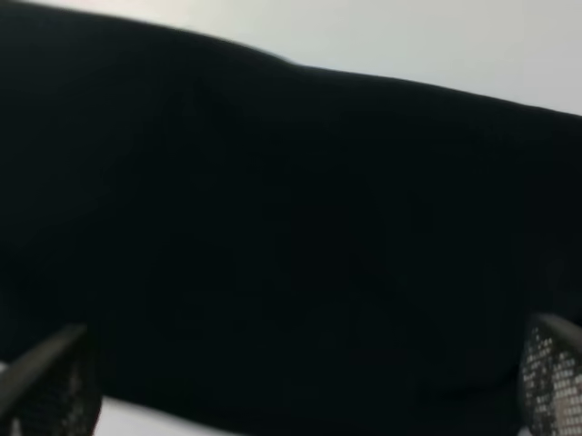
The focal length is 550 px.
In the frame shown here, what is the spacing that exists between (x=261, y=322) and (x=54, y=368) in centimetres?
21.7

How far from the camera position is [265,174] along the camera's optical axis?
32.6cm

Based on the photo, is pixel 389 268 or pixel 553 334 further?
pixel 389 268

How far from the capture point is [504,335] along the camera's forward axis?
1.030ft

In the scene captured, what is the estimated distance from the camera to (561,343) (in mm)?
111

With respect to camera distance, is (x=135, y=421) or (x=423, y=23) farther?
(x=423, y=23)

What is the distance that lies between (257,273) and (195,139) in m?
0.086

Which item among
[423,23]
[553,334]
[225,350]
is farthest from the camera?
[423,23]

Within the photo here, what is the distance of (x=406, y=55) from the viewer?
355 mm

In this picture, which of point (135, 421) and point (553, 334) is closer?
point (553, 334)

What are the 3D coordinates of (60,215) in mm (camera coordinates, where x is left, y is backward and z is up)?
(134, -321, 2)

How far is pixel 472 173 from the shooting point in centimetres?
32.7

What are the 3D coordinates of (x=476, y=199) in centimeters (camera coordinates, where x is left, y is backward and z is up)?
(-10.7, -32.5, 1.1)

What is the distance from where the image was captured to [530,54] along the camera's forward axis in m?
0.354

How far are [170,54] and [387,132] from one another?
0.450ft

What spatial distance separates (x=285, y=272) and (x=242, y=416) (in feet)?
0.277

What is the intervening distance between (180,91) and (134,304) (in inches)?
4.94

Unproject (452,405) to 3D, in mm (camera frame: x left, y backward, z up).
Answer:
(-89, -312, -104)

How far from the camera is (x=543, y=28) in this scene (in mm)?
357

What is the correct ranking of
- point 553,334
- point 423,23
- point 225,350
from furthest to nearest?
point 423,23, point 225,350, point 553,334

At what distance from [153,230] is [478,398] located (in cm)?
20.7

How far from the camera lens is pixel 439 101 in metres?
0.332

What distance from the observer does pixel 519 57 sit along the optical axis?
1.161 ft
